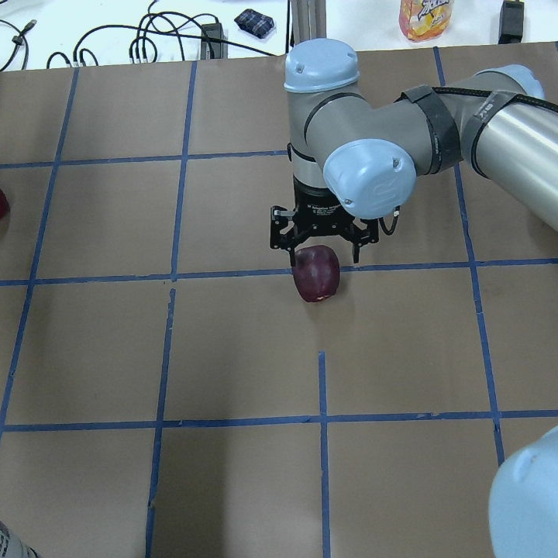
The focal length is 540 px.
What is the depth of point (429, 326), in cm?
83.6
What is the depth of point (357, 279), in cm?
87.1
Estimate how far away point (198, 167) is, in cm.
98.6
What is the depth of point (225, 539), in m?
0.727
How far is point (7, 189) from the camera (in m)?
0.972
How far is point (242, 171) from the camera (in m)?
0.978
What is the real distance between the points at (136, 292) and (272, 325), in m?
0.236
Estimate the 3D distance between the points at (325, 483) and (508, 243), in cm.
47.7
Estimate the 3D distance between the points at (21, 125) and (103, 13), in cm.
41.7
